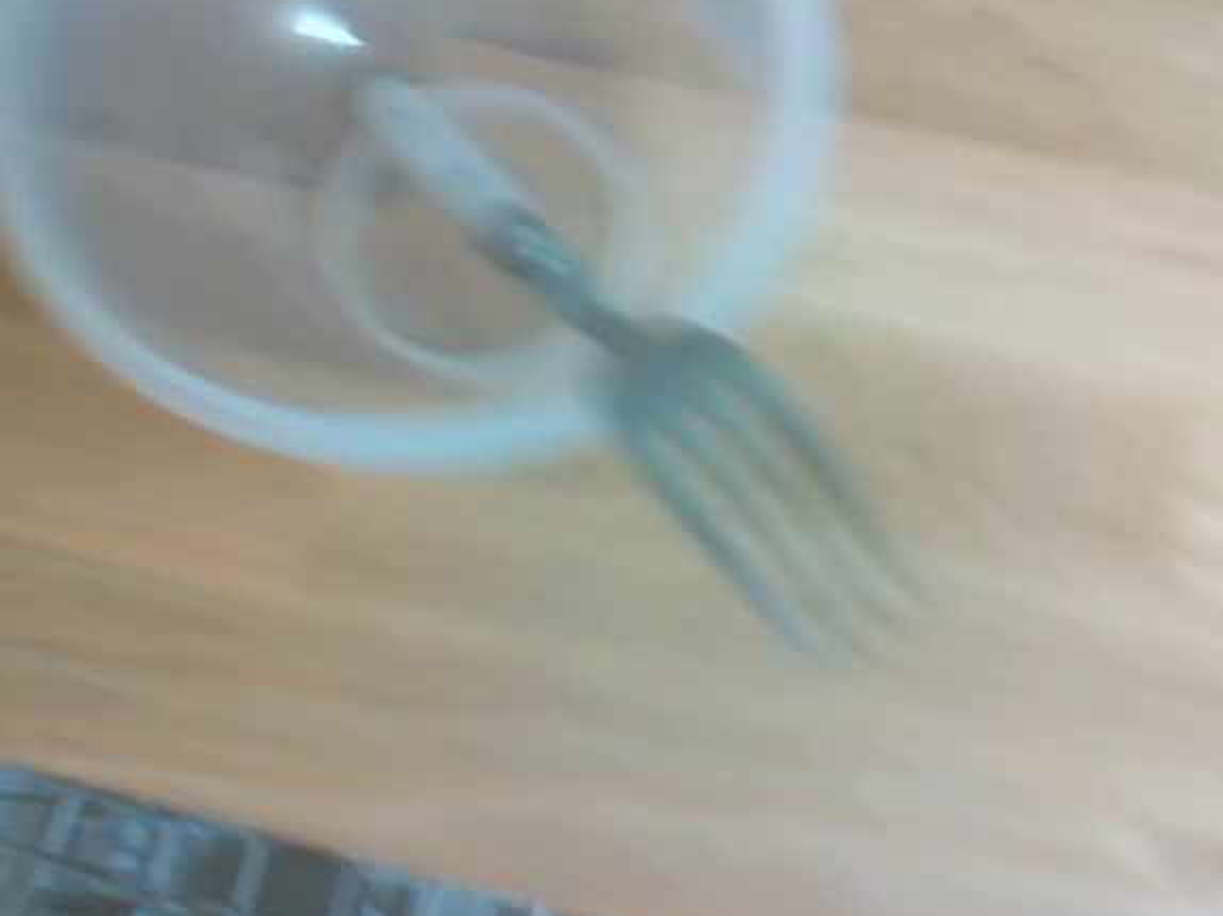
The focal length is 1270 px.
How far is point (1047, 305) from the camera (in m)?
0.342
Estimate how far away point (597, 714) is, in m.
0.337
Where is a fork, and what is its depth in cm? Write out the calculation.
Location: (712, 431)
Endpoints: (419, 90), (870, 615)
Apparent size = √((870 − 419)² + (615 − 90)²) = 692 px
True size ≈ 18.2 cm
Depth = focal length × true size ÷ apparent size = 1270 × 18.2 ÷ 692 = 33.4 cm
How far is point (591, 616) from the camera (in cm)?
33.8
